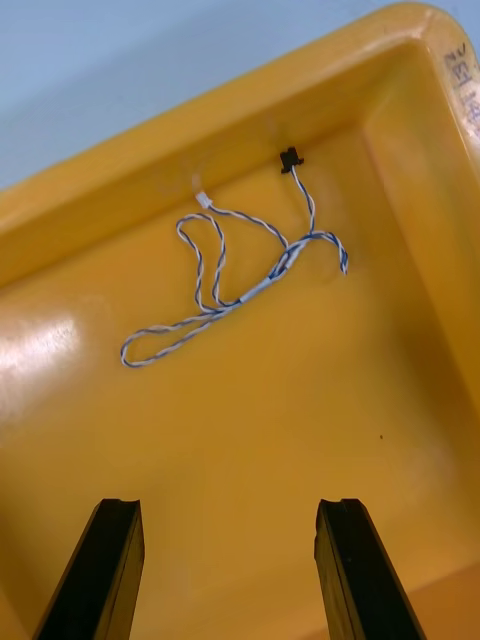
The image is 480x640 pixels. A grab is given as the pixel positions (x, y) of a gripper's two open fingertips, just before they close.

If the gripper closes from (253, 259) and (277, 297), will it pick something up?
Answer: Yes

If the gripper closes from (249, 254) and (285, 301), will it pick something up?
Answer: Yes

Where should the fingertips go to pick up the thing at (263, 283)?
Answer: [[247, 253], [283, 304]]

